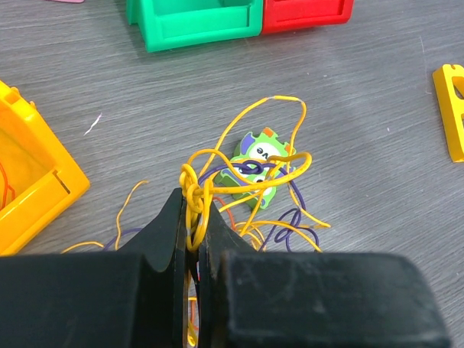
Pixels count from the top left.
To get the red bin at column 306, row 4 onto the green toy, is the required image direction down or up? Down
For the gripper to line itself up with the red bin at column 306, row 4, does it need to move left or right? Right
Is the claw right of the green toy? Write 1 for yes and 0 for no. 0
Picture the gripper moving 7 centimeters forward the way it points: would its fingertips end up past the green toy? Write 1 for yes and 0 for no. 0
